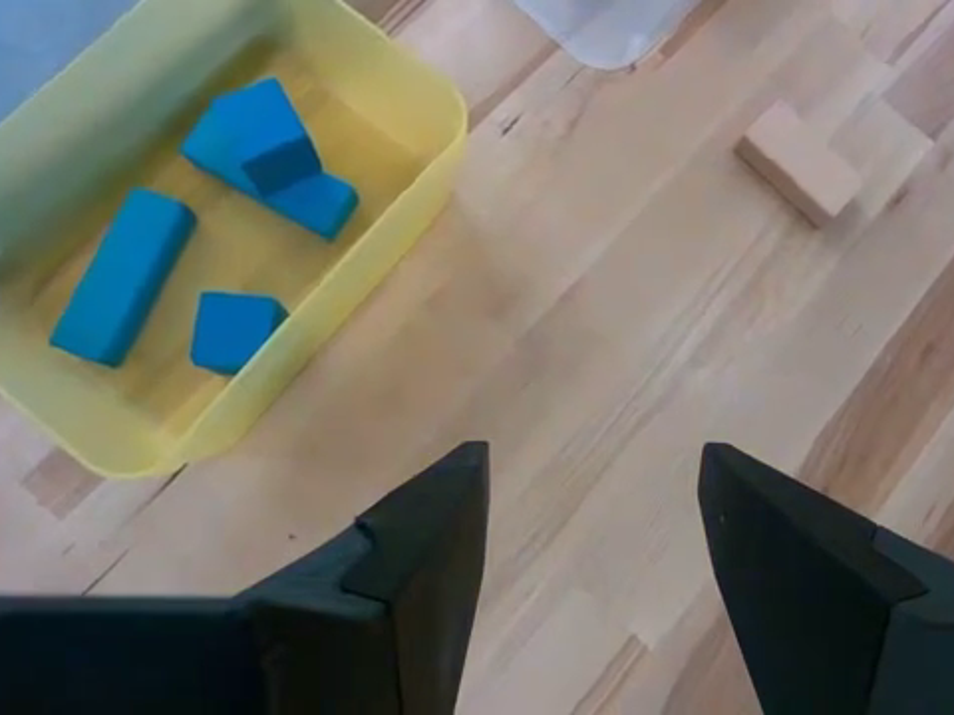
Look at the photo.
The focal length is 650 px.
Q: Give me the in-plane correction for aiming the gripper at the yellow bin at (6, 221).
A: left: 0.220 m, up: 0.023 m
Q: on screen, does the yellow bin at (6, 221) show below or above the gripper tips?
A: above
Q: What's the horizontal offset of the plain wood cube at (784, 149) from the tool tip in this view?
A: right: 0.106 m
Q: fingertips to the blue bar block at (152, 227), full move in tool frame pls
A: left: 0.177 m, up: 0.017 m, forward: 0.176 m
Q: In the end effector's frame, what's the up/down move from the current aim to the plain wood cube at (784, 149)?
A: up: 0.047 m
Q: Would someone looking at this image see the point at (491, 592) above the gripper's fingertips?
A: no
